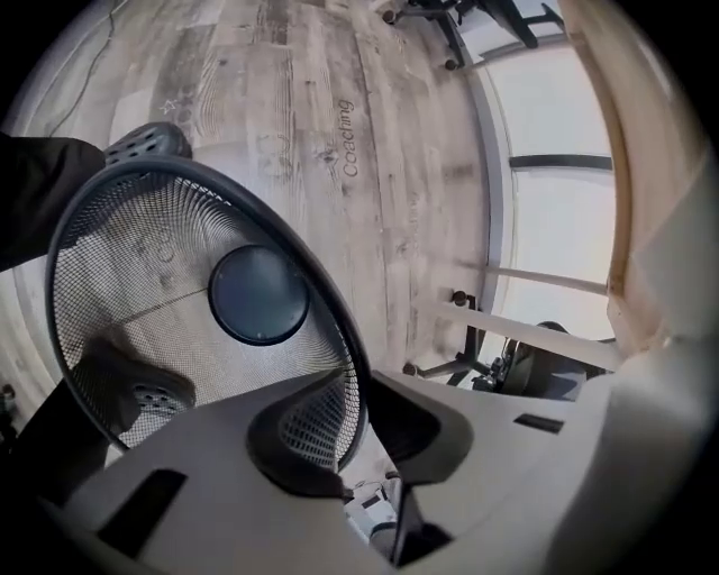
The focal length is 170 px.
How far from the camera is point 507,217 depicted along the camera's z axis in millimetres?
744

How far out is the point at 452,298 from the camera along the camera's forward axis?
70.5 cm

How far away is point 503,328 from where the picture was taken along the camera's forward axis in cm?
32.4

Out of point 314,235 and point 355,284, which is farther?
point 355,284

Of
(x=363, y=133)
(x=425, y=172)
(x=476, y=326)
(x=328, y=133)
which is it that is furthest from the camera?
(x=425, y=172)

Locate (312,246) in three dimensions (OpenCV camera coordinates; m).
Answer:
(-0.088, -0.088, 0.343)

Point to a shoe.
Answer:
(146, 140)

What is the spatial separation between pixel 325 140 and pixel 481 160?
2.803 feet

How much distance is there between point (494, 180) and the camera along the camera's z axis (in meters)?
0.668

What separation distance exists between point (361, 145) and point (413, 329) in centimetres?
59.9

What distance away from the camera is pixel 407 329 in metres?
0.581

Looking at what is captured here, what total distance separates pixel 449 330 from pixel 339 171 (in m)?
0.829

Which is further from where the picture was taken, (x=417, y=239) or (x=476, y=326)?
(x=417, y=239)

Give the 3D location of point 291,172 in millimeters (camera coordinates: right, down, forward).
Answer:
(-123, -226, 281)

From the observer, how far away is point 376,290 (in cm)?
46.2

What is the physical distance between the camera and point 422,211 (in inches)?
18.98

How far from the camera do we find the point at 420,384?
77mm

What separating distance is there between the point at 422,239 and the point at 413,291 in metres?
0.171
